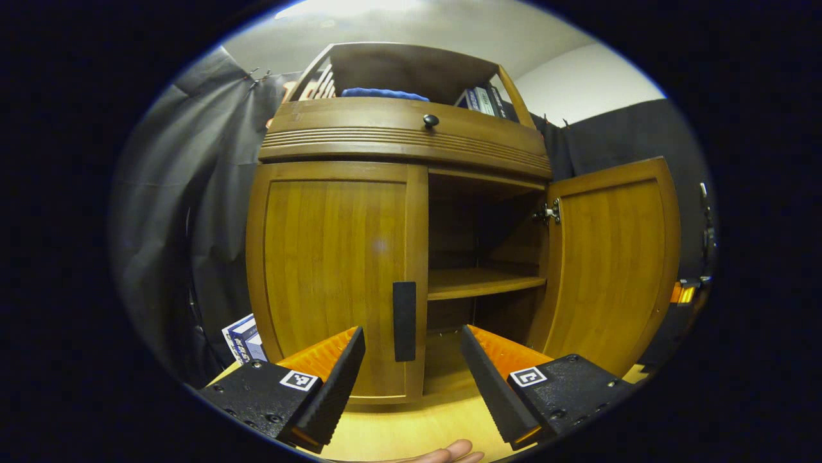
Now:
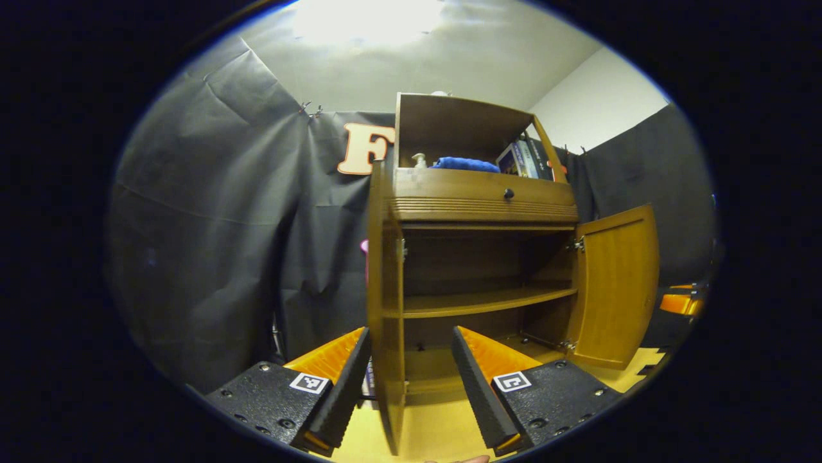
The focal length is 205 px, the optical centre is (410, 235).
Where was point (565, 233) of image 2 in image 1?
[533, 194]
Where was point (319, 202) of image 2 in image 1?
[241, 161]
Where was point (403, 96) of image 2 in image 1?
[336, 46]
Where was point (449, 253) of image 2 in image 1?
hidden
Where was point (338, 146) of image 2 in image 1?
[273, 104]
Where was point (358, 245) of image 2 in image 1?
hidden
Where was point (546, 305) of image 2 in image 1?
[502, 296]
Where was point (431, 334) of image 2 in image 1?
hidden
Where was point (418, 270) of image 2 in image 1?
hidden
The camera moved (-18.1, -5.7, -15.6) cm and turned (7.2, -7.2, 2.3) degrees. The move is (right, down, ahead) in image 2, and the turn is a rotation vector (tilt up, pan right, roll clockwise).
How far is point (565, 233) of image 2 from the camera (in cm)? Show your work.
Match in image 1: (533, 194)
Lens distortion: too large to triangulate
Depth by eye ≈ 52.3 cm
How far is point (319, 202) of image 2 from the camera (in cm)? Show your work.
Match in image 1: (241, 161)
Lens distortion: too large to triangulate
Depth by eye ≈ 75.0 cm
